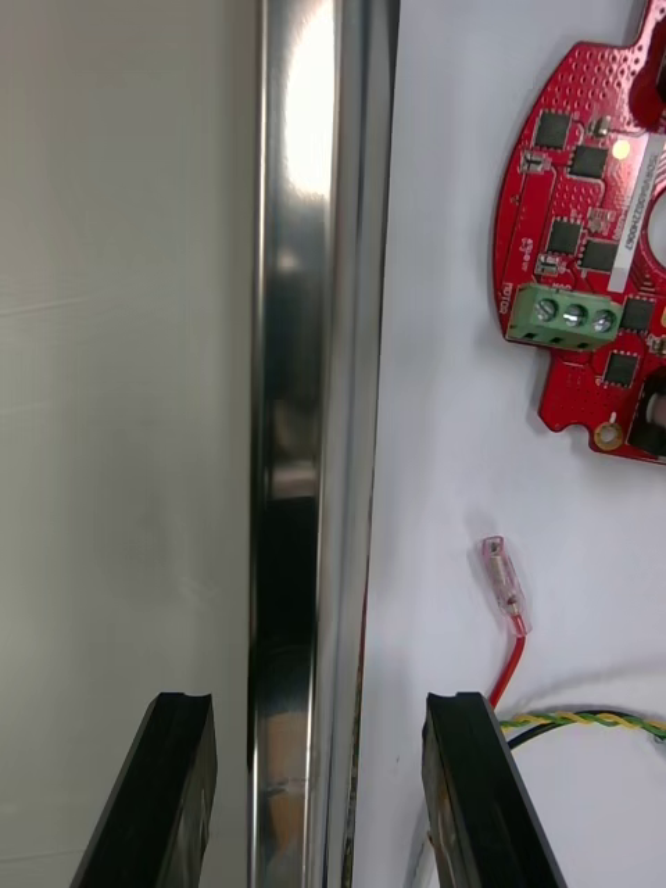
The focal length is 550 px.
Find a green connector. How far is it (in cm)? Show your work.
Position in the image: (534, 312)
Edge pixels: (511, 309), (618, 329)
Size in the image = sqrt((618 - 511)^2 + (329 - 309)^2) = 109 px
Actual size: about 2.0 cm
Distance = focal length * actual size / size in the image = 550 * 2.0 / 109 = 10.1 cm
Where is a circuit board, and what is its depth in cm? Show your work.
Position in the image: (572, 254)
Edge pixels: (579, 43), (579, 423)
Size in the image = 423 - 43 = 380 px
Actual size: about 6.8 cm
Distance = focal length * actual size / size in the image = 550 * 6.8 / 380 = 9.8 cm
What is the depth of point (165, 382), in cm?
10.9
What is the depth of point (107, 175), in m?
0.099
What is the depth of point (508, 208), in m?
0.101
